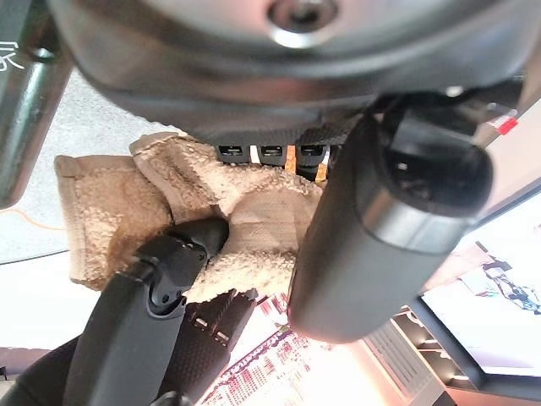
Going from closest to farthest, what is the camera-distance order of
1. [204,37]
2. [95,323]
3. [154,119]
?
[204,37] < [154,119] < [95,323]

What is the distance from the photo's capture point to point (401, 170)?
0.052 meters

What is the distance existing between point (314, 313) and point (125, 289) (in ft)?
0.258

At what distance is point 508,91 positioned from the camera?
4.9 centimetres

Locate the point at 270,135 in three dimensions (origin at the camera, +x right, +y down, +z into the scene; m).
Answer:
(-0.004, -0.024, 0.080)

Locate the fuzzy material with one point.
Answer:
(232, 219)

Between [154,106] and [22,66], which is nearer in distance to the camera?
[154,106]

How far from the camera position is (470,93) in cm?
5.1

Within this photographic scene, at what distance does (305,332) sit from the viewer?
9.6 cm

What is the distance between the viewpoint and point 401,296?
0.070 meters

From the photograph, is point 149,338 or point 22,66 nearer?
point 149,338

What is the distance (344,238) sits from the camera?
0.207 ft

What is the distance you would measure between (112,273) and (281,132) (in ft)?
0.329

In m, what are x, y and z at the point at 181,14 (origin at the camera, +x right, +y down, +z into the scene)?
(-0.017, -0.032, 0.042)

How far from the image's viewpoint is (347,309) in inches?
3.08

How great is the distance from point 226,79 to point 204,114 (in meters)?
0.013

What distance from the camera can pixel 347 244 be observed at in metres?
0.063

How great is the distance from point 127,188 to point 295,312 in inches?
3.57
